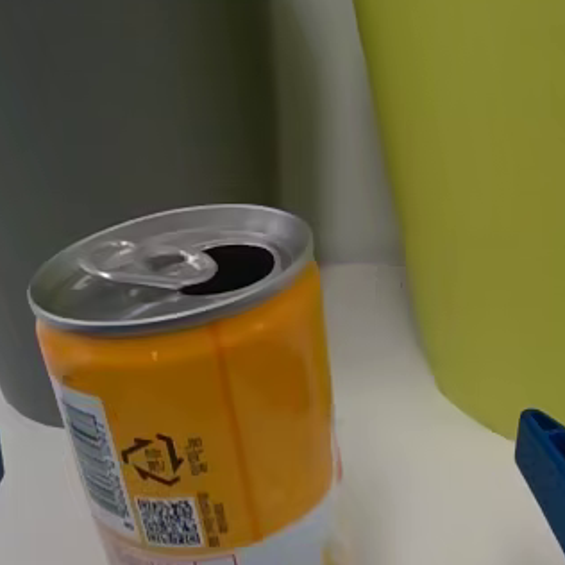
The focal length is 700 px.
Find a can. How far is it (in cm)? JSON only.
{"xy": [210, 465], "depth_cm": 11.5}
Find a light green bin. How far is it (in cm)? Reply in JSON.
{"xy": [533, 20], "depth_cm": 18.7}
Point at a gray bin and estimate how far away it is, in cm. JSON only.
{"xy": [68, 74], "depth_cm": 24.0}
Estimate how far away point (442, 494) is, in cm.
24.5
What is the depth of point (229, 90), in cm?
27.6
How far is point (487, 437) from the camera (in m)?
0.27
